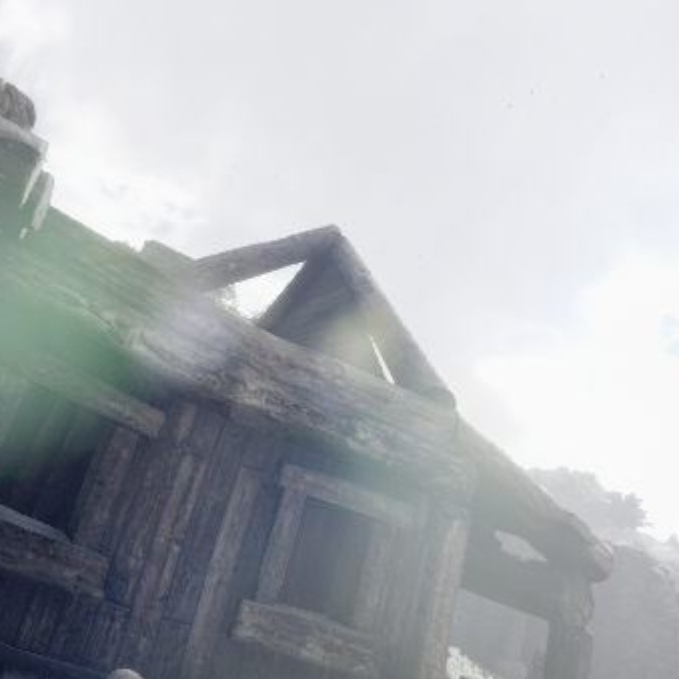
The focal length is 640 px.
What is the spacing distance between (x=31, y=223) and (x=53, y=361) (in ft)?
5.46

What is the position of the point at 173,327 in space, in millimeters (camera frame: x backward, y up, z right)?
(-5109, 94, -1368)

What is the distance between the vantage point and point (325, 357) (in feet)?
18.9

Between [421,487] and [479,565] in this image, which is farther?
[479,565]

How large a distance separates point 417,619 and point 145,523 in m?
2.59

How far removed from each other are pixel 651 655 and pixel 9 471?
27038 millimetres

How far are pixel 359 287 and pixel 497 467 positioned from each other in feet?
10.8

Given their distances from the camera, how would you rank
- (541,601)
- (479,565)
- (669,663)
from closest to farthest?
(541,601) → (479,565) → (669,663)

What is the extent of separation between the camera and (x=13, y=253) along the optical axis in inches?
181

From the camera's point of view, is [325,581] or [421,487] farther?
[325,581]

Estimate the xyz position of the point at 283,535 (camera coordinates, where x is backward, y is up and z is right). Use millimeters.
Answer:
(-5228, -1608, -480)

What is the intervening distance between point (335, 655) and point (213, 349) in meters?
2.69

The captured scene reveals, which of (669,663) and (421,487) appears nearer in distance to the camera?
(421,487)

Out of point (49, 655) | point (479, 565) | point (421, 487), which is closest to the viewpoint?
point (49, 655)

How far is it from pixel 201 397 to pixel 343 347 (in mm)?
3754

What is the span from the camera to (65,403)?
10.5 metres

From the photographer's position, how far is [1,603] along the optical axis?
4.26 meters

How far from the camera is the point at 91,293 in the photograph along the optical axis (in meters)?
4.81

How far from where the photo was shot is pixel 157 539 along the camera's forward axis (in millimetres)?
4838

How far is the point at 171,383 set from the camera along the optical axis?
197 inches

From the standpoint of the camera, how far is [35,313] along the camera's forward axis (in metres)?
4.64

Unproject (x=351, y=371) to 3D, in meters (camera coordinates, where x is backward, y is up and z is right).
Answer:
(-5.86, -0.30, 0.08)

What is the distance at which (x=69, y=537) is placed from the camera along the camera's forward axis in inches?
182
